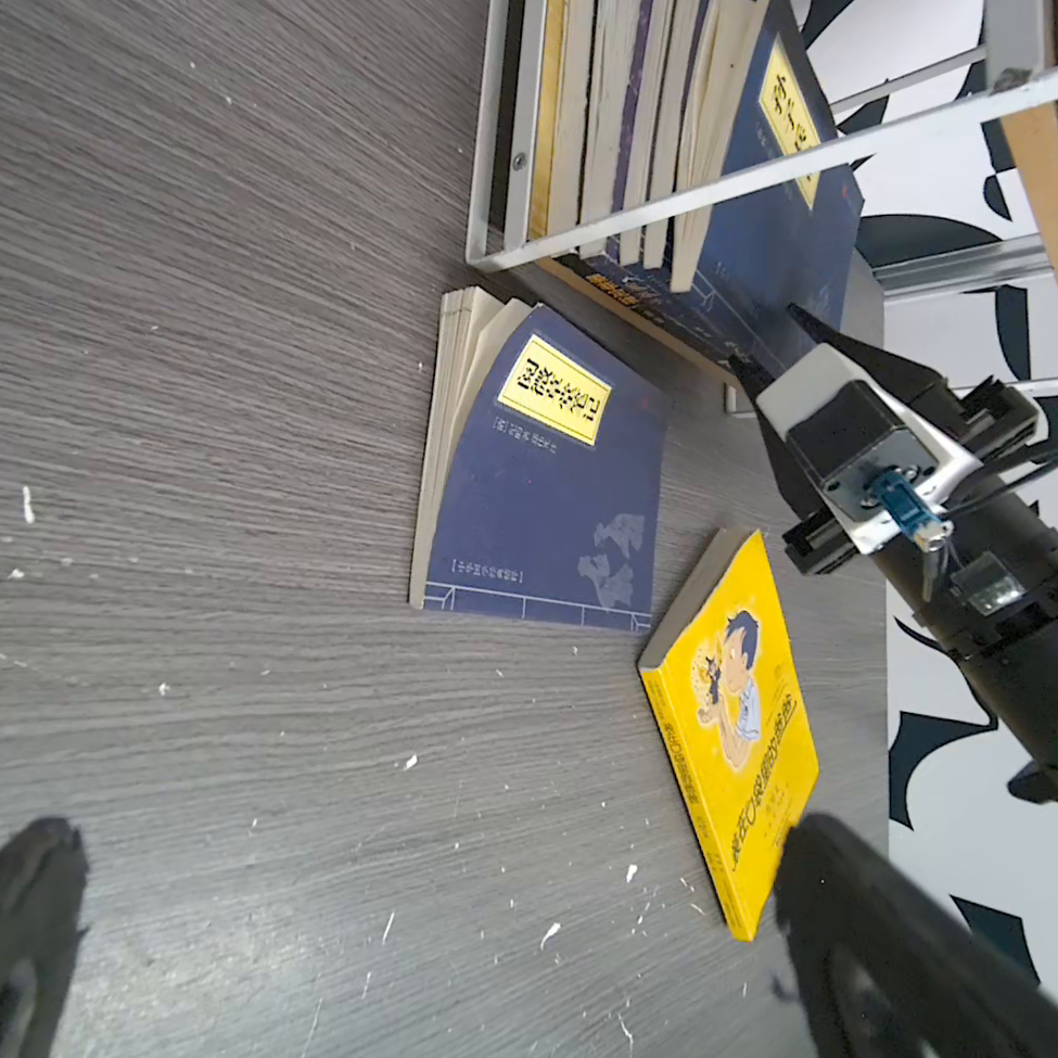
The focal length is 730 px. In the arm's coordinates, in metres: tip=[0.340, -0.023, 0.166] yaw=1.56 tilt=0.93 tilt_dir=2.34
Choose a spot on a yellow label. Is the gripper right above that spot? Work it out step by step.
Yellow label: at (548, 386)
Spot straight below the gripper: (44, 700)
Gap right in the picture ≈ 0.199 m
Gap up in the picture ≈ 0.108 m
Picture right, in the arm's axes = (cos(yaw), sin(yaw)) = (cos(1.56), sin(1.56)) = (0.011, 1.000)
Picture up, in the arm's axes = (-sin(yaw), cos(yaw)) = (-1.000, 0.011)
Move = gap right * picture right + gap up * picture up = 0.199 * (0.011, 1.000) + 0.108 * (-1.000, 0.011) = (-0.106, 0.200) m
Goal = tip + move = (0.340, -0.023) + (-0.106, 0.200) = (0.234, 0.177) m
Length of the move = sqrt((-0.106)^2 + 0.200^2) = 0.226 m
Lined up (within 0.02 m)? 0.226 >= 0.02, so no
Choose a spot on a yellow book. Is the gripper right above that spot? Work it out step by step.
Yellow book: at (715, 662)
Spot straight below the gripper: (44, 700)
Gap right in the picture ≈ 0.389 m
Gap up in the picture ≈ -0.028 m (measured in the arm's xy plane; from this camera angle, the point appears above the landing spot)
Picture right, in the arm's axes = (cos(yaw), sin(yaw)) = (cos(1.56), sin(1.56)) = (0.011, 1.000)
Picture up, in the arm's axes = (-sin(yaw), cos(yaw)) = (-1.000, 0.011)
Move = gap right * picture right + gap up * picture up = 0.389 * (0.011, 1.000) + (-0.028) * (-1.000, 0.011) = (0.032, 0.389) m
Goal = tip + move = (0.340, -0.023) + (0.032, 0.389) = (0.372, 0.366) m
Length of the move = sqrt(0.032^2 + 0.389^2) = 0.390 m
Lined up (within 0.02 m)? 0.390 >= 0.02, so no
